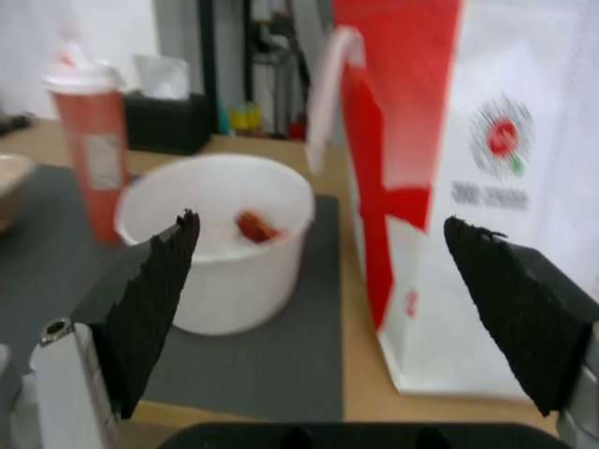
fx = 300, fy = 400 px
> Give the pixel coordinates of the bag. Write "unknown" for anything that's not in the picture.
(475, 187)
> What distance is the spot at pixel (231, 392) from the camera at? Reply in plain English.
That's 30.4 cm.
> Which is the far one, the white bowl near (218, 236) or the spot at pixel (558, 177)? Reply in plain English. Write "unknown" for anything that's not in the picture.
I think the white bowl near (218, 236).
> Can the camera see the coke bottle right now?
nope
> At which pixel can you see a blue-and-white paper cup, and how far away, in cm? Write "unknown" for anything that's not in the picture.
unknown
